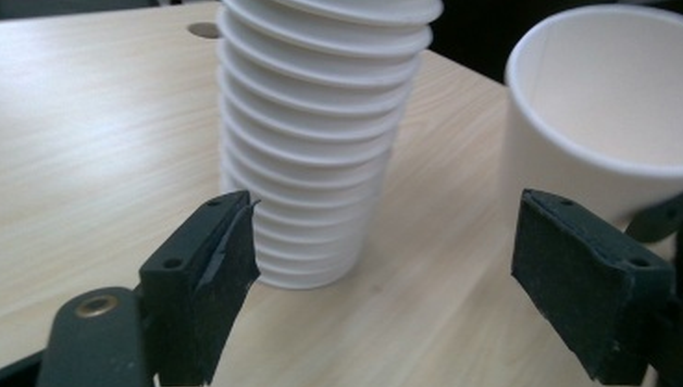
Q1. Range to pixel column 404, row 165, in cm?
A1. 34.5 centimeters or so.

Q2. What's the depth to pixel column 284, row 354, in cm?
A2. Roughly 20.0 centimeters.

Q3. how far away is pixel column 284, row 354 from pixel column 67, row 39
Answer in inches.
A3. That's roughly 15.3 inches.

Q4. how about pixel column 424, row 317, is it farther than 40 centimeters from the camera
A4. no

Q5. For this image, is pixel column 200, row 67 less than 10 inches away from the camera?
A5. no

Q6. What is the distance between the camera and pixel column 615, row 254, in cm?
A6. 7.1 centimeters, roughly.

